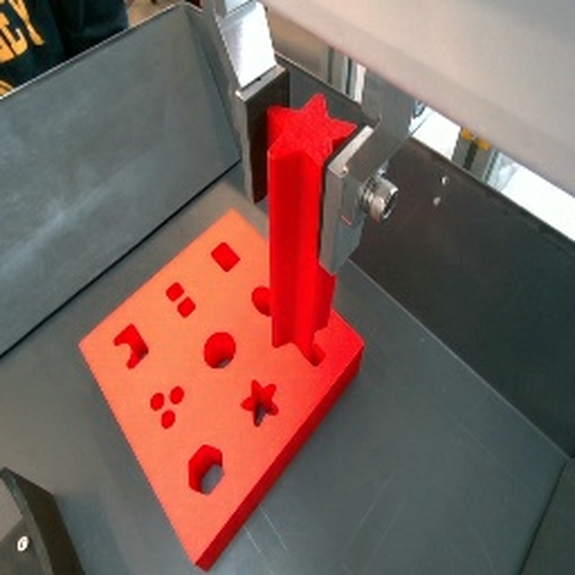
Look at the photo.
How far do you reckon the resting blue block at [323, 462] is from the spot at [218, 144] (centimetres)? no resting blue block visible
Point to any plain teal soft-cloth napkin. plain teal soft-cloth napkin not found
need distance the spot at [169, 445] to the spot at [499, 205]
(Unit: centimetres) 34.8cm
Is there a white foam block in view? no
Find a red block. Give the pixel, then the depth in centimetres. [194, 394], 36.0cm
Estimate depth: the spot at [95, 178]. (Unit: centimetres) 49.2cm
